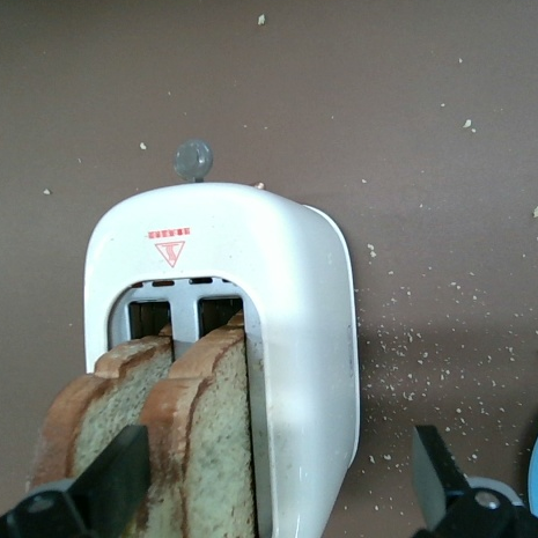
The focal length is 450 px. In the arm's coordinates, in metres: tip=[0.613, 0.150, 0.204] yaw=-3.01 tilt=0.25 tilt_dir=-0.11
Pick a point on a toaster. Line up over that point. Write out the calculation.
Toaster: pixel (296, 330)
Where the gripper would land: (328, 374)
Offset right in the picture ~ -0.010 m
Offset up in the picture ~ 0.029 m
Picture right, in the arm's axes = (cos(yaw), sin(yaw)) = (cos(-3.01), sin(-3.01)) = (-0.991, -0.131)
Picture up, in the arm's axes = (-sin(yaw), cos(yaw)) = (0.131, -0.991)
Move = offset right * picture right + offset up * picture up = -0.010 * (-0.991, -0.131) + 0.029 * (0.131, -0.991) = (0.014, -0.027) m
New position = tip + move = (0.613, 0.150) + (0.014, -0.027) = (0.627, 0.123) m
Distance to move = sqrt(0.014**2 + (-0.027)**2) = 0.030 m
Lined up before moving (within 0.02 m)? 0.030 >= 0.02, so no
